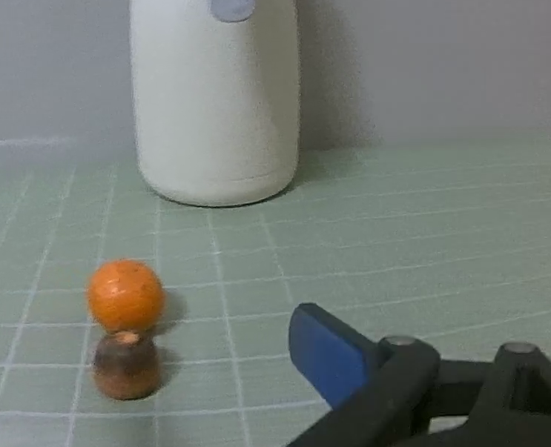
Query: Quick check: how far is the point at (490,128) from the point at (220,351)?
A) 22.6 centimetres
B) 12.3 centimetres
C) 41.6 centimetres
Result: C)
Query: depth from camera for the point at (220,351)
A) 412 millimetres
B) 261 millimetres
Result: B)
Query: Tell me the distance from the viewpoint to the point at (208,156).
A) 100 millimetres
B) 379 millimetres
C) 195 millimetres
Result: B)
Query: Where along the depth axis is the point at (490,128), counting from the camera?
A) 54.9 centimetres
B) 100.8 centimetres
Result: A)
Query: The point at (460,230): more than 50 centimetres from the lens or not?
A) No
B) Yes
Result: A)
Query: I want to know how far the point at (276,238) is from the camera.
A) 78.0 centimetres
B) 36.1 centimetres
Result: B)
